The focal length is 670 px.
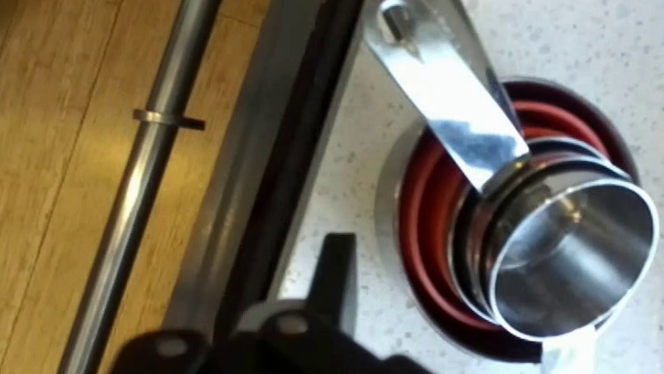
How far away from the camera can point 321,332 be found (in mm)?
114

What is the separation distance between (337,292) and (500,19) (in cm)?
15.2

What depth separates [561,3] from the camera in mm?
245

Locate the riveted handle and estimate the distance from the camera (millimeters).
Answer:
[449, 86], 173 millimeters

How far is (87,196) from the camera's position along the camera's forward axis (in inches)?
42.71

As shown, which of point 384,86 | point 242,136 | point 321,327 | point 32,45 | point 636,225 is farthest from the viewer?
point 32,45

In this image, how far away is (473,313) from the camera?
7.72 inches

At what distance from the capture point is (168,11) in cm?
108.4

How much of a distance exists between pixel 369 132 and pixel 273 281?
0.067 m

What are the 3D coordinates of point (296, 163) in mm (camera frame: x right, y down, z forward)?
(-14, -10, 275)

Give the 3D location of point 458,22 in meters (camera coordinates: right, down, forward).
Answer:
(0.034, -0.044, 0.176)

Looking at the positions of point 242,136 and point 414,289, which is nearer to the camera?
point 414,289

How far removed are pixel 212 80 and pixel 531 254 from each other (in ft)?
3.155

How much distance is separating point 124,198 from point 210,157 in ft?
2.677

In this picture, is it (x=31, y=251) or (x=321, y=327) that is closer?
(x=321, y=327)

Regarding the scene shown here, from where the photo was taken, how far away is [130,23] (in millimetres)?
1077

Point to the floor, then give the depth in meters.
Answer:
[2, 222], 1.071 meters

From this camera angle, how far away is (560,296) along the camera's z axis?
0.191m

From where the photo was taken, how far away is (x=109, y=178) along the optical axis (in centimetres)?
108.7
